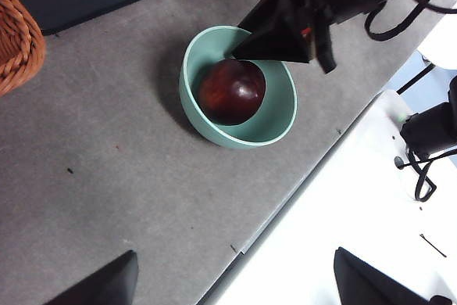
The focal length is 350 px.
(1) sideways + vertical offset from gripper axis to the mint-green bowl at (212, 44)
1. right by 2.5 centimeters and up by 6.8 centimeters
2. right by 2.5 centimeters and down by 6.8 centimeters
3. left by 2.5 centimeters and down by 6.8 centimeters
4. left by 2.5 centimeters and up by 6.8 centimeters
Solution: 4
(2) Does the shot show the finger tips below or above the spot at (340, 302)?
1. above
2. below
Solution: 1
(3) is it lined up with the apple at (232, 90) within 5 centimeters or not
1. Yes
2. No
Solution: 1
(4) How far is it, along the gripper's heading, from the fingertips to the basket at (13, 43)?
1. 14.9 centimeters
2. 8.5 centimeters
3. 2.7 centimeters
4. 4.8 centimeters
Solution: 1
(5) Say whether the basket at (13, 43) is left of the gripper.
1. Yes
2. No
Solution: 1
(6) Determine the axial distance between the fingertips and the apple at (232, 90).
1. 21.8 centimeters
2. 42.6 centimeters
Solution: 1
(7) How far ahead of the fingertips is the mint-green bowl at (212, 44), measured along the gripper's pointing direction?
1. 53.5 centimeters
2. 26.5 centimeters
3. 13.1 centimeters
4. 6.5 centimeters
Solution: 2
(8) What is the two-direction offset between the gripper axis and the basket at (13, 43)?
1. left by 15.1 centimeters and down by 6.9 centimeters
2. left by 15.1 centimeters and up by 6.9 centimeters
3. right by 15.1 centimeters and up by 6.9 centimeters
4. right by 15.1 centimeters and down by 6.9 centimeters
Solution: 2
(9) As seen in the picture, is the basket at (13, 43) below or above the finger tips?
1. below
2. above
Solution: 2
